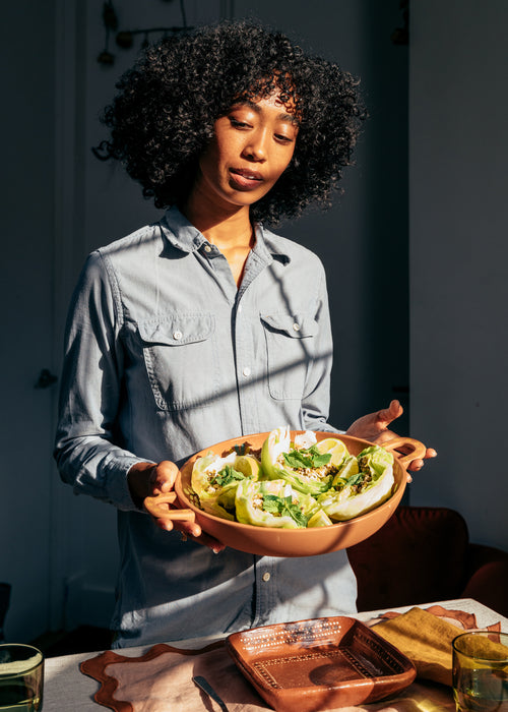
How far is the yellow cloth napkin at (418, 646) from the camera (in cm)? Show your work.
Edges: (372, 627), (452, 663)
Actual span: about 13.9 cm
Span in pixels = sqrt((452 - 372)^2 + (663 - 627)^2) = 88 px
Focal length: about 670 px
Depth = focal length * actual span / span in pixels = 670 * 13.9 / 88 = 105.8 cm
